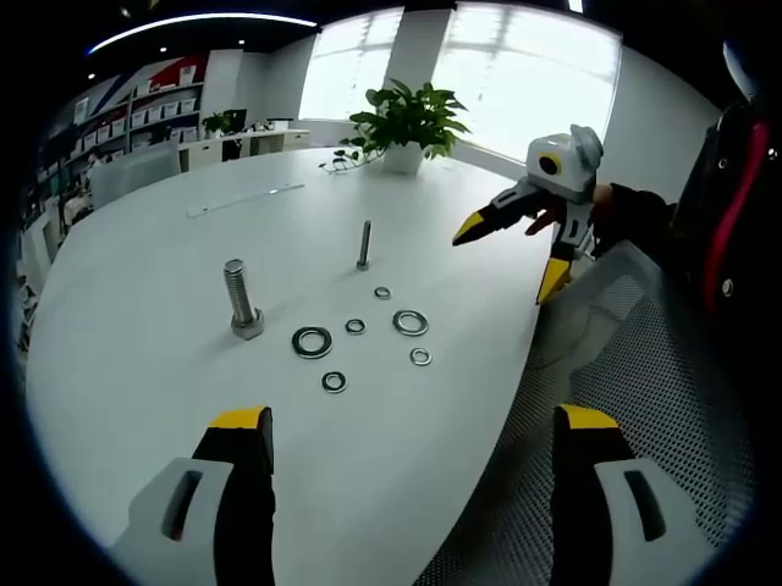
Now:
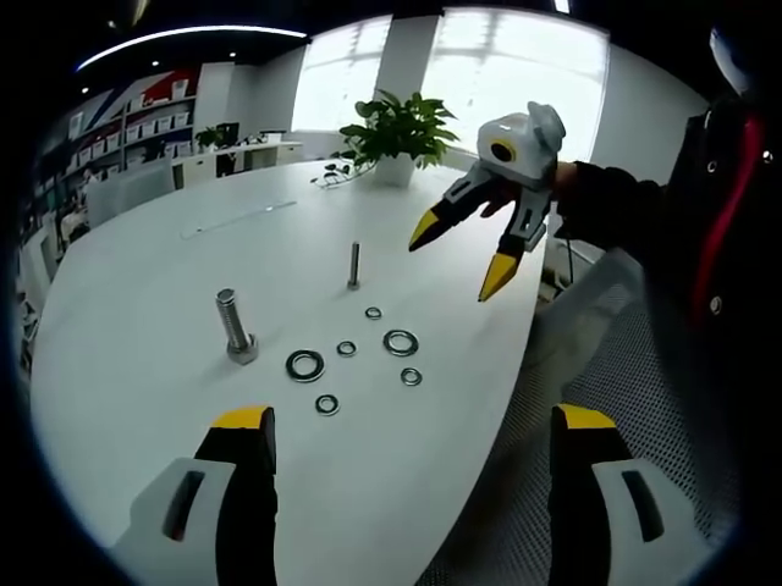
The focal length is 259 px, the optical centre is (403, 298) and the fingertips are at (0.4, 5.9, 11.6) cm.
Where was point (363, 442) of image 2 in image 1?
[370, 422]
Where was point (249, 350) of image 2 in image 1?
[255, 325]
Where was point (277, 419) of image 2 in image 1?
[276, 415]
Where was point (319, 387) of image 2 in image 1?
[326, 364]
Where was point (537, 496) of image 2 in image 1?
[544, 485]
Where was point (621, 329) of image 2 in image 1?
[632, 319]
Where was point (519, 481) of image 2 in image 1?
[525, 470]
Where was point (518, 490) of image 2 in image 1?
[525, 479]
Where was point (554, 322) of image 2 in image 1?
[562, 309]
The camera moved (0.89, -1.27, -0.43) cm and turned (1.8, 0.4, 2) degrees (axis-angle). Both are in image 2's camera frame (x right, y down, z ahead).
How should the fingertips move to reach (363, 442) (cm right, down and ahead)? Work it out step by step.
Same point in image 1: (370, 422)
Lens distortion: too large to triangulate
Depth ≈ 16.8 cm
Right of the camera ≈ -3.0 cm
Down from the camera ≈ 10.7 cm
Offset = (right, down, depth) - fingertips = (-3.0, 10.7, 16.8) - (0.4, 5.9, 11.6) = (-3.4, 4.8, 5.2) cm
Would closing now pinch that exact spot? no
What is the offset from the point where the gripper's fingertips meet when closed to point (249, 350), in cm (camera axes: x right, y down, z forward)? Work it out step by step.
Same point in image 1: (255, 325)
Lens distortion: too large to triangulate
Depth ≈ 20.3 cm
Right of the camera ≈ -14.1 cm
Down from the camera ≈ 4.8 cm
Offset = (right, down, depth) - fingertips = (-14.1, 4.8, 20.3) - (0.4, 5.9, 11.6) = (-14.5, -1.1, 8.7) cm
Would closing now pinch that exact spot? no
